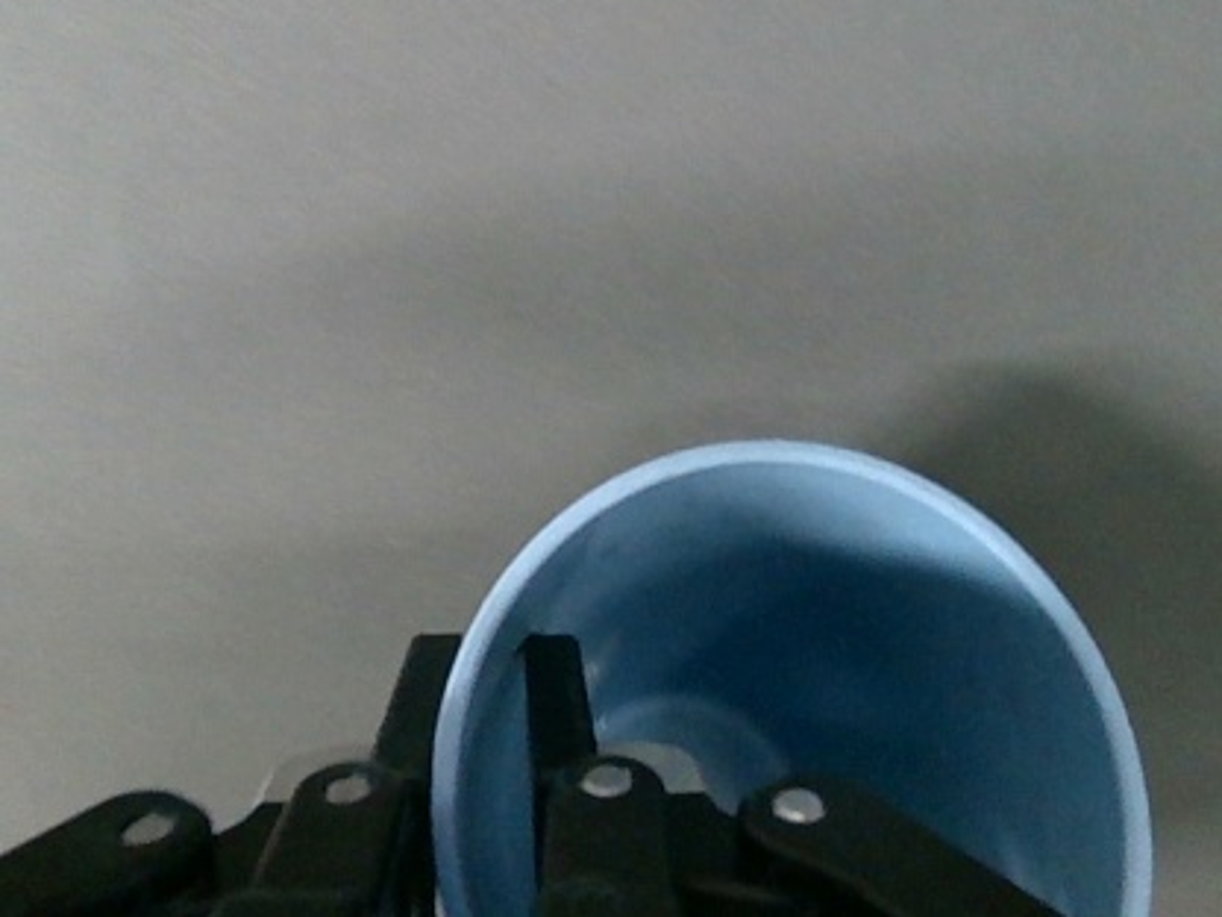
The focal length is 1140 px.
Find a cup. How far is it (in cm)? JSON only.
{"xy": [782, 609], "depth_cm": 18.2}
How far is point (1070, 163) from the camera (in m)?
0.16
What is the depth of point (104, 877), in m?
0.10
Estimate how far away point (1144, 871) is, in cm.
12.8
